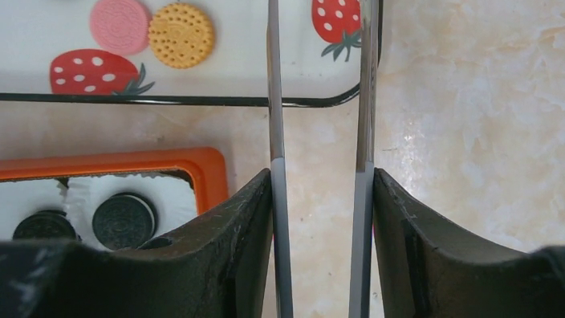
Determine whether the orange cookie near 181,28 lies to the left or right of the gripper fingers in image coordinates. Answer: left
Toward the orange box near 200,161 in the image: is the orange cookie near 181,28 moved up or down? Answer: down
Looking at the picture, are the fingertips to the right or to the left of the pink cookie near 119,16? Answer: right
